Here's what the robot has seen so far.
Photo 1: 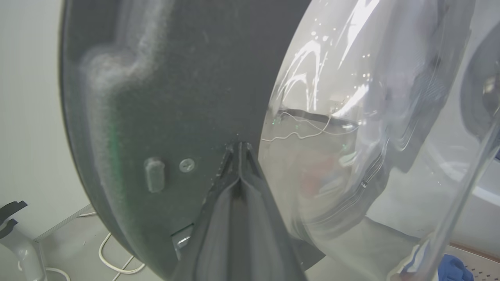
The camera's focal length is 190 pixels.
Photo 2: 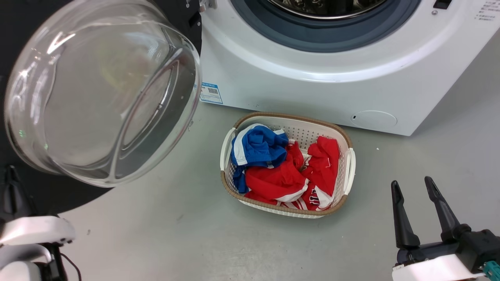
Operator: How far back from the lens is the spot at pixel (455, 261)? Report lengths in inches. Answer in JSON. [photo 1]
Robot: {"result_in": 13.0}
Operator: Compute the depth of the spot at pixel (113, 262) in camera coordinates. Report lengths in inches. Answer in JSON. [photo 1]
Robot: {"result_in": 22.5}
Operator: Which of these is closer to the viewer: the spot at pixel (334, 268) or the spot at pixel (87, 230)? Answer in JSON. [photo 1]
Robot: {"result": "spot at pixel (334, 268)"}
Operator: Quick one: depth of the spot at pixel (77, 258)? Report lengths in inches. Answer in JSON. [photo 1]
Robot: {"result_in": 22.9}
